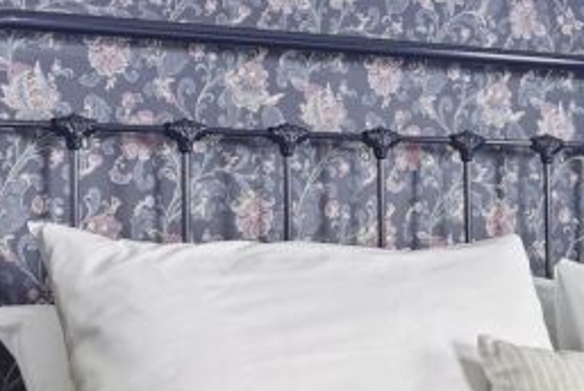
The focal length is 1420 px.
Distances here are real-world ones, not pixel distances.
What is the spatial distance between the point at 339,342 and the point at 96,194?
57 centimetres

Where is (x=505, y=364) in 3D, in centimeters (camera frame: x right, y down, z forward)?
(31, 25, 204)

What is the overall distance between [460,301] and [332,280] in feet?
0.67

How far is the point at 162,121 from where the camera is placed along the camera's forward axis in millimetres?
2504

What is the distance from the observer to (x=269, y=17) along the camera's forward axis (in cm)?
261

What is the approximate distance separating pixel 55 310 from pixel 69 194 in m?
0.26

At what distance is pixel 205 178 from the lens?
8.31 ft

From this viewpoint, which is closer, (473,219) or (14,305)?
(14,305)

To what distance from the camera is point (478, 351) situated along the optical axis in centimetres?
214

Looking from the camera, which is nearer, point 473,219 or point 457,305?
point 457,305

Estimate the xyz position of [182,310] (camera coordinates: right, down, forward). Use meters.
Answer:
(-0.16, 0.16, 2.06)

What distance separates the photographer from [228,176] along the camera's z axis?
8.37ft

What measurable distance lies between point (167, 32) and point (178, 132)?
17cm

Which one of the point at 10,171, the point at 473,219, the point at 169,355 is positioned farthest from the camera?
the point at 473,219

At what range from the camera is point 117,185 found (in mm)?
2457

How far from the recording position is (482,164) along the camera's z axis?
2838 millimetres

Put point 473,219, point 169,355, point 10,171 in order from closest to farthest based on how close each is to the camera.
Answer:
point 169,355 → point 10,171 → point 473,219

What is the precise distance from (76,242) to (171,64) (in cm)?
49

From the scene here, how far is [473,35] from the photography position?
9.37 feet

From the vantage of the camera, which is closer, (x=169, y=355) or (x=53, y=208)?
(x=169, y=355)

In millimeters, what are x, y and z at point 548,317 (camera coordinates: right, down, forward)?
(458, 217, 2504)

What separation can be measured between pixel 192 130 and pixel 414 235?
1.71ft

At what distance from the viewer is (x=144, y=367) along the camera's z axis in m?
2.00
